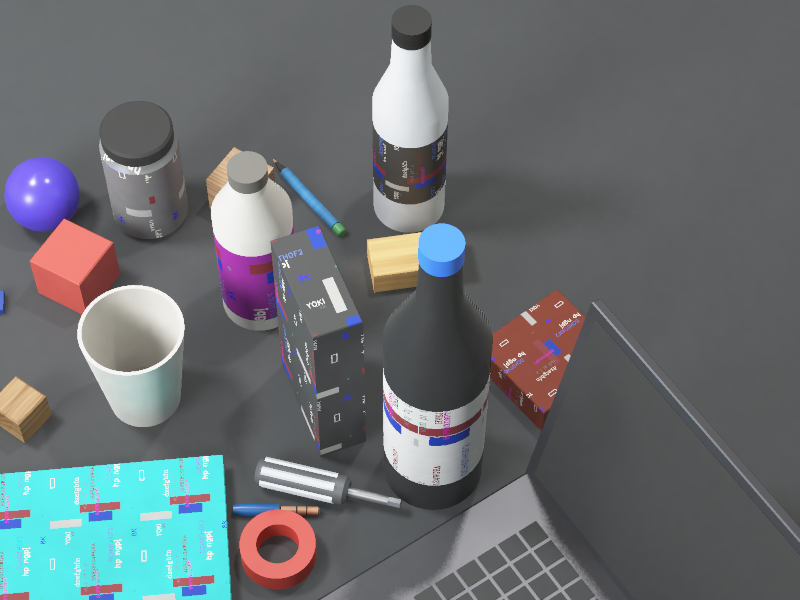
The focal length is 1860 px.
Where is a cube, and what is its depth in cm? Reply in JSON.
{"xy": [75, 266], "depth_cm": 148.2}
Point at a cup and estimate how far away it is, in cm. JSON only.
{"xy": [135, 344], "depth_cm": 146.0}
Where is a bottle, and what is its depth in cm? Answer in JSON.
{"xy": [436, 380], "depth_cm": 126.1}
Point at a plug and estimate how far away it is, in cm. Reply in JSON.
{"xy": [264, 507], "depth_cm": 140.9}
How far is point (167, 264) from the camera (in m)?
1.54
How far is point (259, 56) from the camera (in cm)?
166.5
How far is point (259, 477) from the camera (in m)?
1.41
